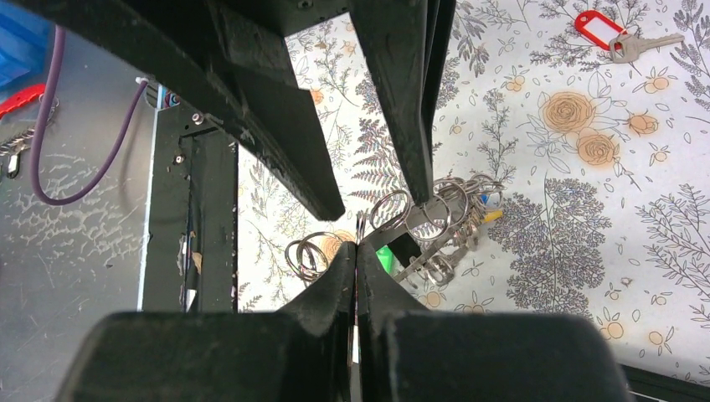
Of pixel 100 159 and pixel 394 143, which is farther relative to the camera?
pixel 100 159

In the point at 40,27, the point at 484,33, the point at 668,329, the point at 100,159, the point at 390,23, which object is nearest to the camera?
the point at 390,23

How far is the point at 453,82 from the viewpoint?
1.157 feet

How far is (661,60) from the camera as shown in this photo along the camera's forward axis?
0.297 meters

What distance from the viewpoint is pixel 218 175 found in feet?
1.365

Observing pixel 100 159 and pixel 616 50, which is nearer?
pixel 616 50

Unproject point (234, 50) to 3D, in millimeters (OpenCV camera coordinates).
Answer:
(-37, -46, 107)

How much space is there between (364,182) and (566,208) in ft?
0.580

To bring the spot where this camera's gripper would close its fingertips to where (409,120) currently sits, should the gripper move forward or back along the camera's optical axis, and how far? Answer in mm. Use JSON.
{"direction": "back", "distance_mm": 40}

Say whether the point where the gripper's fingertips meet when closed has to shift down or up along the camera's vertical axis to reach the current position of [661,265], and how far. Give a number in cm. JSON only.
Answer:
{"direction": "down", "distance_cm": 2.6}

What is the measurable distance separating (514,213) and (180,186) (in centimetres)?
36.5

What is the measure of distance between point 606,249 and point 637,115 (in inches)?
4.52

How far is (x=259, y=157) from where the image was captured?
0.123 m

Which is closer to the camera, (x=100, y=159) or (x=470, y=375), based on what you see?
(x=470, y=375)

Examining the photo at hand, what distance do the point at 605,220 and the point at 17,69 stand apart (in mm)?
814

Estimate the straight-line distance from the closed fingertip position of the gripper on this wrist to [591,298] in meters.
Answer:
0.221

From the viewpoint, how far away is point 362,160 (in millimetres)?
363

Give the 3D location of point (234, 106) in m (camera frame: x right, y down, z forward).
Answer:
(-0.037, -0.030, 0.109)

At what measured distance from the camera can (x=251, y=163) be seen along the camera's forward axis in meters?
0.406

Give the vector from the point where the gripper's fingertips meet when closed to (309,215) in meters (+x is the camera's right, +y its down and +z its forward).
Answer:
(-0.049, -0.008, 0.216)

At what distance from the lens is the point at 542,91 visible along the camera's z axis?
0.323 m

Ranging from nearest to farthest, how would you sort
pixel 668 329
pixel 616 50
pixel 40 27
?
pixel 668 329 → pixel 616 50 → pixel 40 27

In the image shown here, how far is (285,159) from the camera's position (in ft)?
0.405

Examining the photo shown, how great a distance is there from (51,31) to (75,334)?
523mm

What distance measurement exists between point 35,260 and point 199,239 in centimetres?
26.9

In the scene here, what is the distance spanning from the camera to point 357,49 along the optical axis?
39.9cm

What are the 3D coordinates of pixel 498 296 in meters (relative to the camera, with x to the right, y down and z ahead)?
(0.114, 0.074, 0.292)
